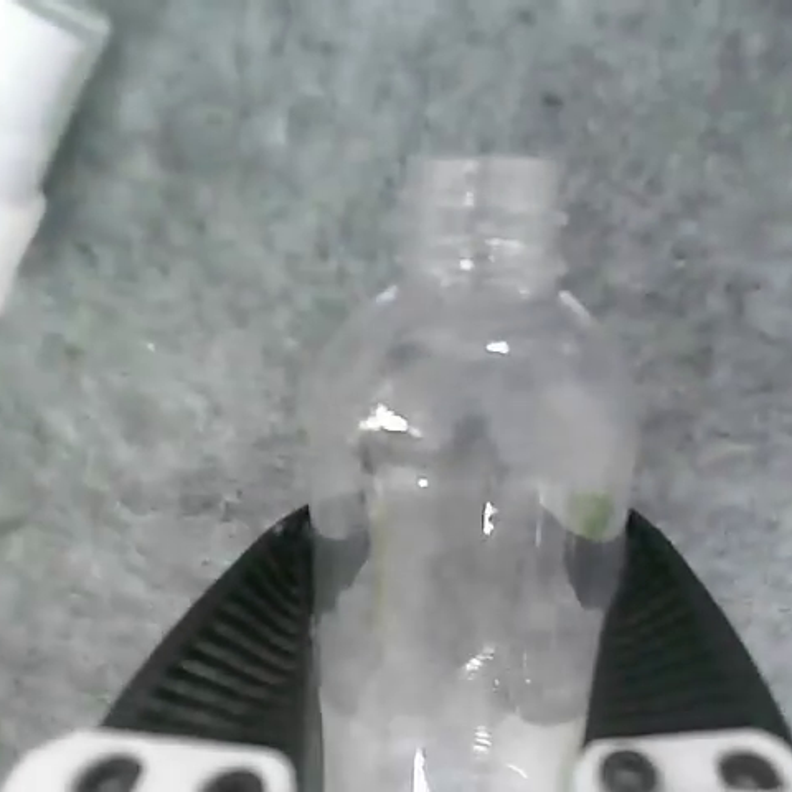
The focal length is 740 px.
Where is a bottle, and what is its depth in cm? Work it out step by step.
Position in the image: (471, 429)
Edges: (311, 474), (631, 474)
Size in the image = 631 − 311 = 320 px
Physical size ≈ 5.1 cm
Depth = focal length × physical size ÷ size in the image = 740 × 5.1 ÷ 320 = 11.8 cm
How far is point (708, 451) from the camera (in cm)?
12.7
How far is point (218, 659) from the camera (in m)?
0.091
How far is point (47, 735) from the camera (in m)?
0.144
